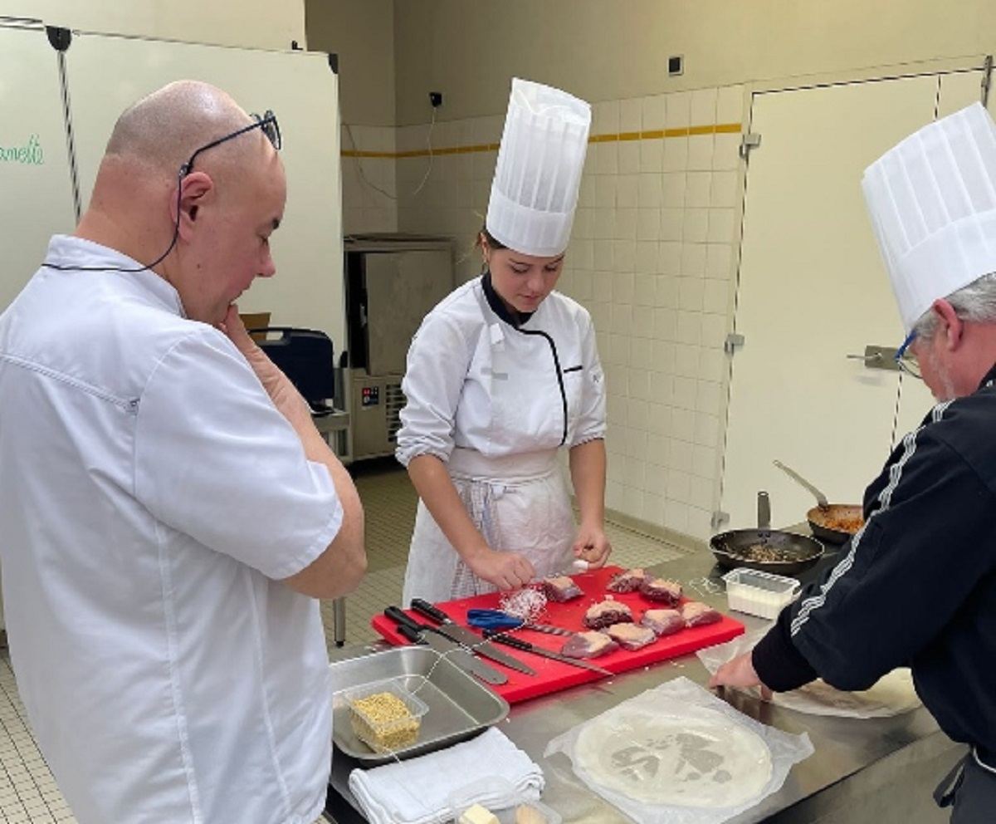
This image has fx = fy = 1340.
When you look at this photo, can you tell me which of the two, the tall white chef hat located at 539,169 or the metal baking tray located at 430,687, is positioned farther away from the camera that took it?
The tall white chef hat

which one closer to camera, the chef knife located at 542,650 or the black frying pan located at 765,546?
The chef knife

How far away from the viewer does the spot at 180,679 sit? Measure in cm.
About 169.6 cm

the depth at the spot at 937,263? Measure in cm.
About 187.3 cm

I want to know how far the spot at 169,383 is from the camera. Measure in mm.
About 1618 mm

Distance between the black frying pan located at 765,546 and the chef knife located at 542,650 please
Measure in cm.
About 68.2 cm

